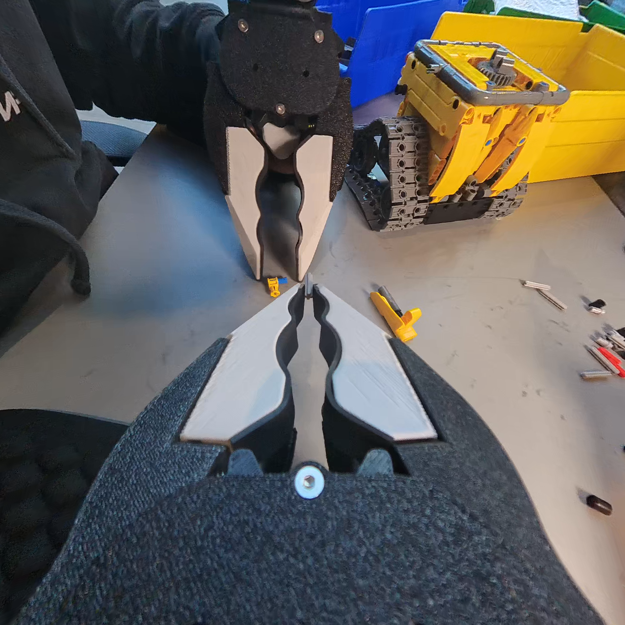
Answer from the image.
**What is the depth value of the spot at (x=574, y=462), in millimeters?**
170 mm

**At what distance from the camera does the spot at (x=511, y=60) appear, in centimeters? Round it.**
18 cm

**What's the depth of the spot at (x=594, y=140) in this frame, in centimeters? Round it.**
29 cm

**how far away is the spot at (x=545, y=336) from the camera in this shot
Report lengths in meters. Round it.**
0.22 m

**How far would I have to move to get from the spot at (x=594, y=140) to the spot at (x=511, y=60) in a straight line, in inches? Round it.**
8 in

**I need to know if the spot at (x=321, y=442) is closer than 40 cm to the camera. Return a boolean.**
true

